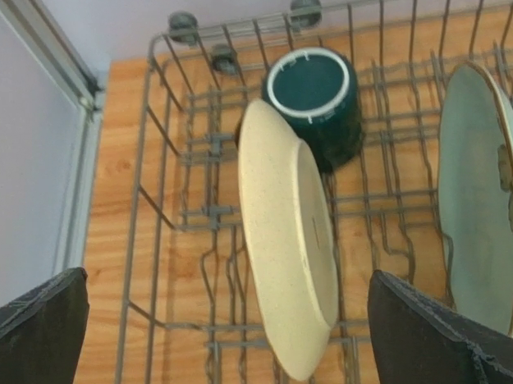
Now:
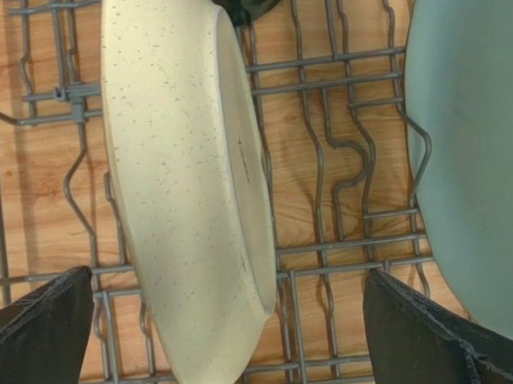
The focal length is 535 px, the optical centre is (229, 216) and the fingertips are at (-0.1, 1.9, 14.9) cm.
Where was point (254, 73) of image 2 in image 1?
[333, 203]
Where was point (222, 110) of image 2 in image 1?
[300, 203]
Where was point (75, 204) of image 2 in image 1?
[206, 280]
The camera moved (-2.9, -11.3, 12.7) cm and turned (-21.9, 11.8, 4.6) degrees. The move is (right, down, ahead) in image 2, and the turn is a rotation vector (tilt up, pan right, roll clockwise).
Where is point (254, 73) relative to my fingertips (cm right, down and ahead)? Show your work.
Same point in image 1: (333, 203)
Lens distortion: small
With the camera's turn undone = (333, 203) rotated by (21.9, -11.8, -4.6) degrees = (214, -17)
Shift in y = -17 - 73 = -90 px
Pixels from centre = -17 - 216 = -233 px
Depth = (focal length * move down - pixels from centre * move ahead) / shift = (535 * (-11.3) - (-233) * 12.7) / (-90) = (-6045.5 - (-2959.1)) / (-90) = -3086.4 / (-90) = 34.3 cm
Right of the camera = (x - centre x) * depth / focal length = (254 - 229) * 34.3 / 535 = 1.6 cm
Down from the camera = (y - centre y) * depth / focal length = (73 - 216) * 34.3 / 535 = -9.2 cm
From the fingertips = (right, down, depth) - fingertips = (1.6, -9.2, 34.3) - (-0.1, 1.9, 14.9) = (1.7, -11.1, 19.4) cm
Between the fingers? no
